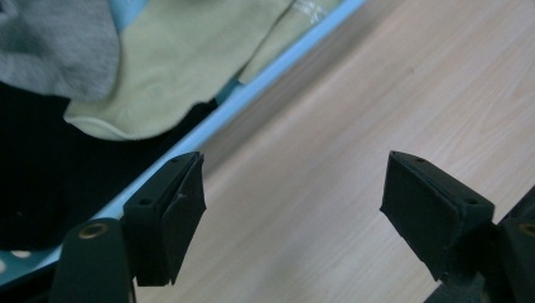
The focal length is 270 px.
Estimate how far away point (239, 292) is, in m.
0.203
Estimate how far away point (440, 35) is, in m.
0.220
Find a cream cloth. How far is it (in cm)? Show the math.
Location: (192, 39)
Edge pixels: (134, 21), (215, 92)
Size in the image = √((215 − 134)² + (92 − 21)²) = 108 px
Real size ≈ 7.2 cm
Depth = focal length × real size ÷ size in the image = 270 × 7.2 ÷ 108 = 18.0 cm
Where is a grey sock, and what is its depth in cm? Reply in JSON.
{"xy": [58, 34], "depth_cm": 16.2}
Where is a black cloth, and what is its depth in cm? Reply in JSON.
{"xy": [67, 169], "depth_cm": 16.8}
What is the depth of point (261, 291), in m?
0.206
